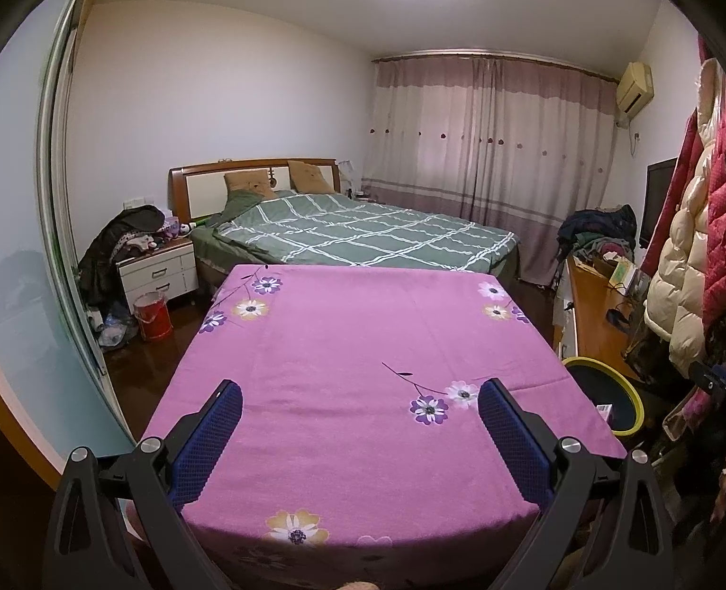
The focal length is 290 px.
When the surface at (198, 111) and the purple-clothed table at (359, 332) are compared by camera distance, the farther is the surface at (198, 111).
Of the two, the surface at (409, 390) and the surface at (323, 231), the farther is the surface at (323, 231).
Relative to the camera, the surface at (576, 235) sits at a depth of 1.93 m.
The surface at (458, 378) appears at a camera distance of 0.39 m.
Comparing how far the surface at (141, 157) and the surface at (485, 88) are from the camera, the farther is the surface at (485, 88).
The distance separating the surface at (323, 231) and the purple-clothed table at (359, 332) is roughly 1.44 m.
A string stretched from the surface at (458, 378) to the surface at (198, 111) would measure 2.64 m.
